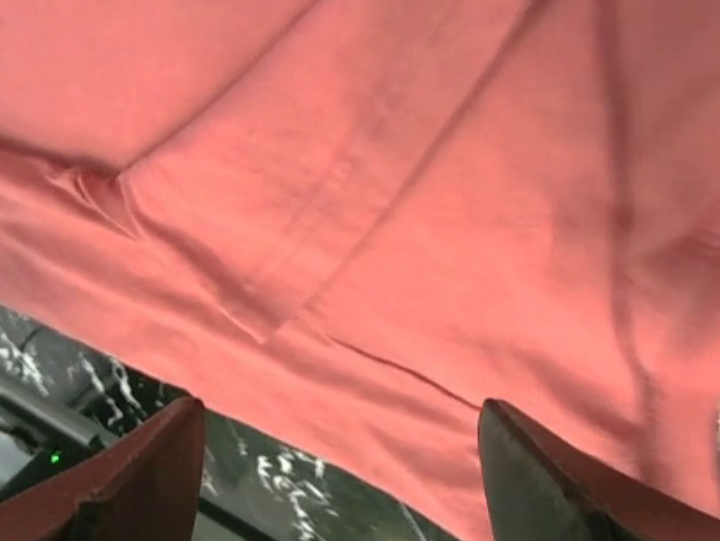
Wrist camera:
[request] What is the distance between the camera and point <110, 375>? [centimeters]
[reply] About 41.7 centimeters
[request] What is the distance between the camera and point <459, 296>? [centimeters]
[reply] About 19.8 centimeters
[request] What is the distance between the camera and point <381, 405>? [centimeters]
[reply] About 25.4 centimeters
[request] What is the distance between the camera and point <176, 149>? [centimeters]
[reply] About 23.0 centimeters
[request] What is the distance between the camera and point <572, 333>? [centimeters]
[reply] About 18.3 centimeters
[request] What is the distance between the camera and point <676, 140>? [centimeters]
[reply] About 14.2 centimeters
